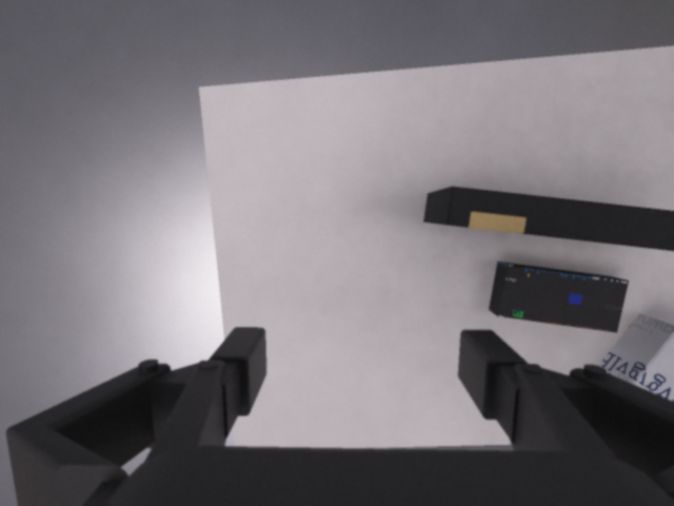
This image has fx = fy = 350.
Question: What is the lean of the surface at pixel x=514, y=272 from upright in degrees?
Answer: 88

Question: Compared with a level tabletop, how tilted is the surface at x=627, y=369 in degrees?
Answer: 90

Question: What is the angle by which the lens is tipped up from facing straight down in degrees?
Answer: 7

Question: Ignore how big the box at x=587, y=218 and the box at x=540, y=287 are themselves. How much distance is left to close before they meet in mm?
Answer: 17

